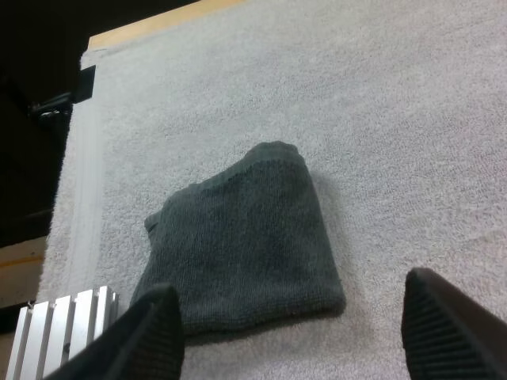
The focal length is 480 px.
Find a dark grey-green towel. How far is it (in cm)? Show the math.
Pixel: (240, 241)
Endpoints: (150, 254), (323, 223)
Size in the image = √((323 − 150)² + (254 − 223)²) = 176 px
Actual size ≈ 12.5 cm
Depth = focal length × actual size ÷ size in the image = 480 × 12.5 ÷ 176 = 34.1 cm
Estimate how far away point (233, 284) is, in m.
0.32
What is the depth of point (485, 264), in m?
0.32
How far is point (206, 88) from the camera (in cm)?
54.1
